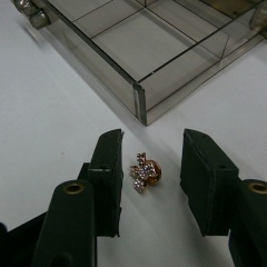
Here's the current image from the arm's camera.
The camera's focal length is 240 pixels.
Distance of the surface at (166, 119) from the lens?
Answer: about 13.0 cm
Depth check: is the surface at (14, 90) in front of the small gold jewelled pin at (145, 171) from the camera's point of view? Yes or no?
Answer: no
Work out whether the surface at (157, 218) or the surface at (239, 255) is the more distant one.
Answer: the surface at (157, 218)
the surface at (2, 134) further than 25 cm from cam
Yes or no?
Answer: no
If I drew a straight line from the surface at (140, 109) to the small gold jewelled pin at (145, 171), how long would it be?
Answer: about 3.0 cm
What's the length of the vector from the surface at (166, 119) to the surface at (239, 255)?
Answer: about 7.9 cm
